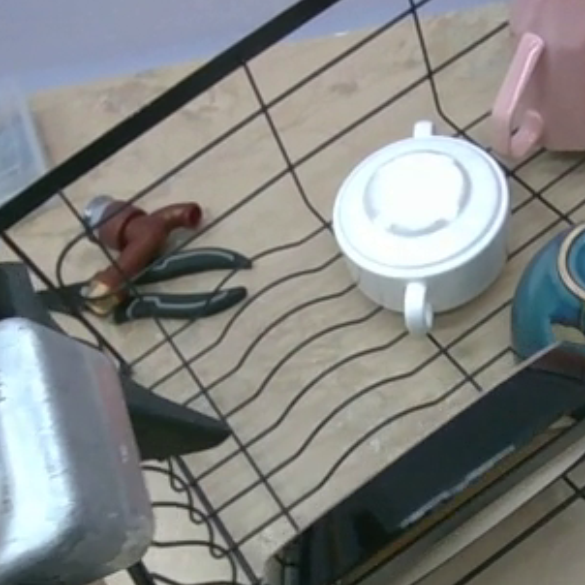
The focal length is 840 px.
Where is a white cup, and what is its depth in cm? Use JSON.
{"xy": [423, 219], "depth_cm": 48.9}
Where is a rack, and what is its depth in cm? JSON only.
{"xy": [299, 386], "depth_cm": 54.7}
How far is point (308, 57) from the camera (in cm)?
70.2
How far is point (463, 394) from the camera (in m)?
0.509
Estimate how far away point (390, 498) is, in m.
0.317
